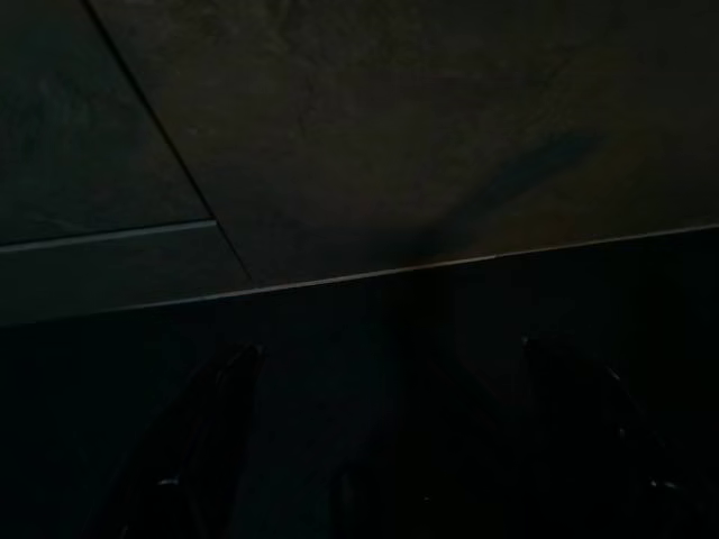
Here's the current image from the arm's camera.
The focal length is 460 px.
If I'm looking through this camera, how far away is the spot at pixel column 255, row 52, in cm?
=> The spot at pixel column 255, row 52 appears at a camera distance of 21.4 cm.
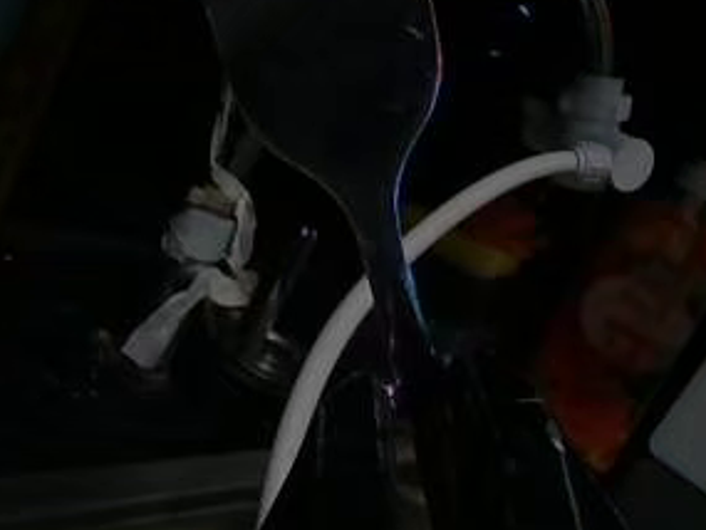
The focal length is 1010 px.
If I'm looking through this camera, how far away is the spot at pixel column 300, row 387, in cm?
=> The spot at pixel column 300, row 387 appears at a camera distance of 39.5 cm.
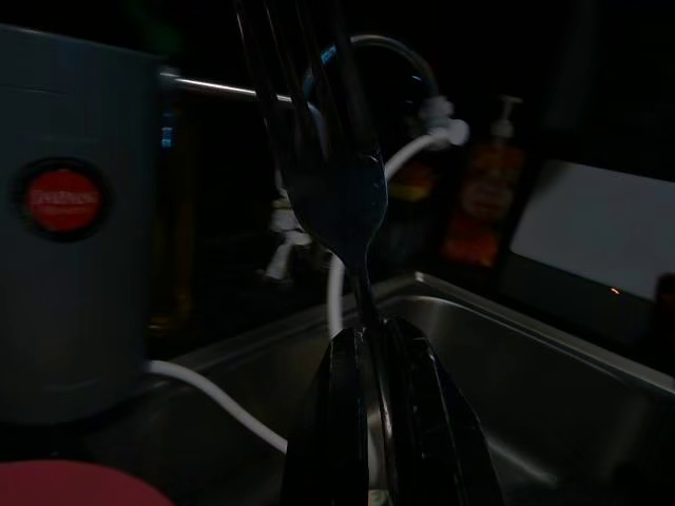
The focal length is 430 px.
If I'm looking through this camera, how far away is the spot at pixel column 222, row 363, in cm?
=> The spot at pixel column 222, row 363 appears at a camera distance of 42.7 cm.
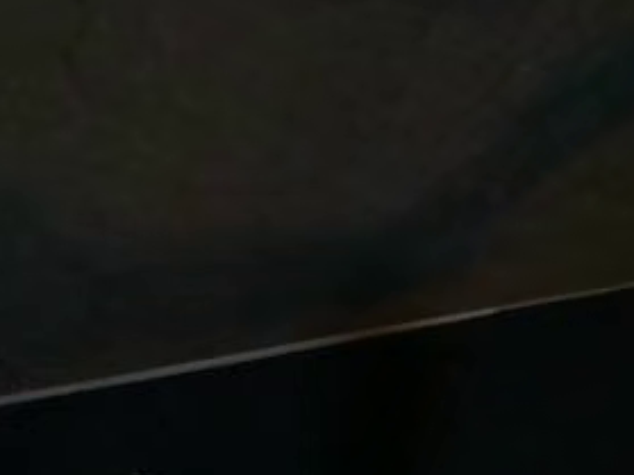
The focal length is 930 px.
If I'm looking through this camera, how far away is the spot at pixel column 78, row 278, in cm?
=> The spot at pixel column 78, row 278 appears at a camera distance of 45.1 cm.
